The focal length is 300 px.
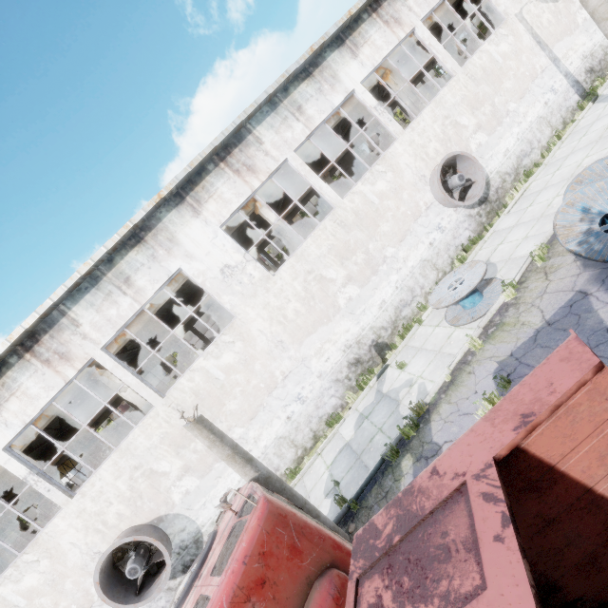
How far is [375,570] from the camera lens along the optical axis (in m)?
2.47

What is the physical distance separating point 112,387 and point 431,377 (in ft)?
40.9

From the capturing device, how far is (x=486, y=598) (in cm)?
177

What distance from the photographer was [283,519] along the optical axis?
14.3 ft

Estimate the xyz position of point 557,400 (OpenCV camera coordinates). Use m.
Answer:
(1.89, 0.72, 2.27)

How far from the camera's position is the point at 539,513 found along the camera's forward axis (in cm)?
279

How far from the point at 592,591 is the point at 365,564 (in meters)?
2.41

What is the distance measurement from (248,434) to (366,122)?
31.0 metres

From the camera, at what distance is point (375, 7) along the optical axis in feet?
40.8

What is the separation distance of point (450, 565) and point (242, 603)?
2894 mm

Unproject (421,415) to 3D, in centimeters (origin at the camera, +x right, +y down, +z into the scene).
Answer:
(313, 297, 810)

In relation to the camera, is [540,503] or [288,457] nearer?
[540,503]

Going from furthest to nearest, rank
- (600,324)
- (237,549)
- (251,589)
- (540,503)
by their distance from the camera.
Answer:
(600,324) > (237,549) > (251,589) > (540,503)

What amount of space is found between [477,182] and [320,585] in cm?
1422

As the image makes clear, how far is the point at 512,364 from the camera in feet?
22.8

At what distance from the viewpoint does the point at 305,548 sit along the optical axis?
13.9 feet

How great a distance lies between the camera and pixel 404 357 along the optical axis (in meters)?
10.9

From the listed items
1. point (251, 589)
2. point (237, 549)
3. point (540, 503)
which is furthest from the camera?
point (237, 549)

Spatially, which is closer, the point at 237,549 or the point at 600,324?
the point at 237,549

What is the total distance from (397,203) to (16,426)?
15368 mm

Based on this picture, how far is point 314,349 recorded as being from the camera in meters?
11.5

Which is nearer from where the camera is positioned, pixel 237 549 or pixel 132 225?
pixel 237 549

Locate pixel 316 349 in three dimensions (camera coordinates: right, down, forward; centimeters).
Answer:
(49, 171, 1154)
